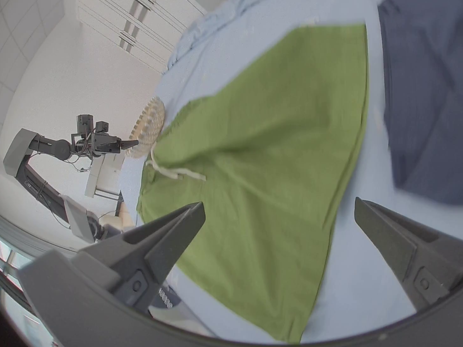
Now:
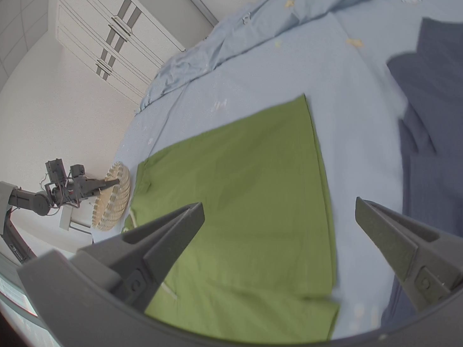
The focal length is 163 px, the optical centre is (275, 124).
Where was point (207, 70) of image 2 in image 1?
[234, 16]
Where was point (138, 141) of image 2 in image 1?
[169, 87]
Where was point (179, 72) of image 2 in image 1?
[207, 24]
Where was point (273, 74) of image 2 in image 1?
[291, 3]
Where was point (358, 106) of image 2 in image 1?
[351, 4]
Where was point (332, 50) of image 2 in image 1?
out of view
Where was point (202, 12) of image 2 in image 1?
out of view
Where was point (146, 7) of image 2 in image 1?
out of view
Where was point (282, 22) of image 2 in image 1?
out of view
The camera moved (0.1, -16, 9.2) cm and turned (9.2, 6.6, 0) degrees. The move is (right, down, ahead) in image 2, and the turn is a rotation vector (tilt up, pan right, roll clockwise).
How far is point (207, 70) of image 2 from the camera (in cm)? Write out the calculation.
Match in image 1: (234, 16)
Lens distortion: too large to triangulate
Depth ~ 56.6 cm
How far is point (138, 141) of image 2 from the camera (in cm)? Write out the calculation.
Match in image 1: (169, 87)
Lens distortion: too large to triangulate
Depth ~ 64.9 cm
